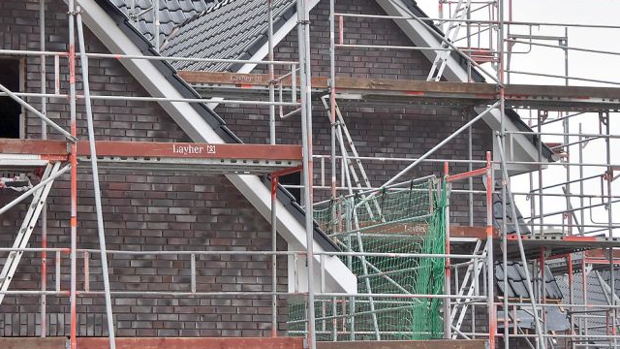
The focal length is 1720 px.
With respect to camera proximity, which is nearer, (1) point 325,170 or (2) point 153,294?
(2) point 153,294

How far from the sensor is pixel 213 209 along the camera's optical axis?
17627 millimetres

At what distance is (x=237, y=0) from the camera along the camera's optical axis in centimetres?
2486

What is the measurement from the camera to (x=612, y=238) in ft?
72.8

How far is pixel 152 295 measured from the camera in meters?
16.4

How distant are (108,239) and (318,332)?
8.20ft

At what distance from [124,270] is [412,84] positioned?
5524 mm

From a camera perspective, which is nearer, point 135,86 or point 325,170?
point 135,86

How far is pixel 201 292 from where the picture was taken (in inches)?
682

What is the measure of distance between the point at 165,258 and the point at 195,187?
791 millimetres

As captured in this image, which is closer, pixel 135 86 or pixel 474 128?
pixel 135 86

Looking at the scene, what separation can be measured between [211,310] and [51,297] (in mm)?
1690

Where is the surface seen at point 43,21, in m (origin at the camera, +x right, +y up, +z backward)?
(-2.66, 1.52, -17.01)

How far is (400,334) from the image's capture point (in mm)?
18177

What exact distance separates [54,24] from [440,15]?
9205mm

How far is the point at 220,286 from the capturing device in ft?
57.7

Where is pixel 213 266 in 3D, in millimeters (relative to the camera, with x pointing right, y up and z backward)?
(-988, -938, -17591)

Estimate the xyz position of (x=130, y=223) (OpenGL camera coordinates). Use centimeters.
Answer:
(-182, -50, -1738)

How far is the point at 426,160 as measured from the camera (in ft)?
72.2

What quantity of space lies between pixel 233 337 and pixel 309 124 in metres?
2.14

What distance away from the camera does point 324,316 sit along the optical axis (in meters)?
18.2
